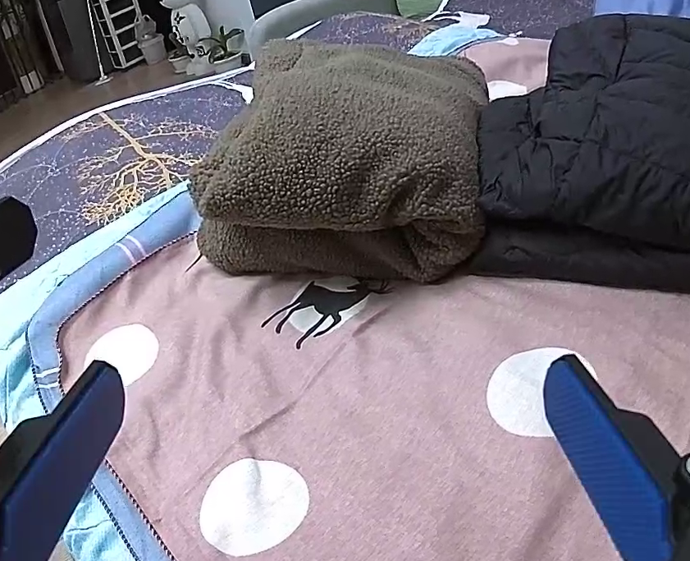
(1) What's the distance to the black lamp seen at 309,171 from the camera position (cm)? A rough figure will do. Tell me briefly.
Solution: I can't find the black lamp in this picture.
(2) I want to know how far the surface at 567,538 is from the camera. I need it in cm. A rough figure will do. Tell me briefly.
Solution: Depth: 20cm.
(3) I'm trying to tell which is farther from the camera, the surface at 31,50 or the pink sheet seen at 427,424. Tell me briefly.
Solution: It's the surface at 31,50.
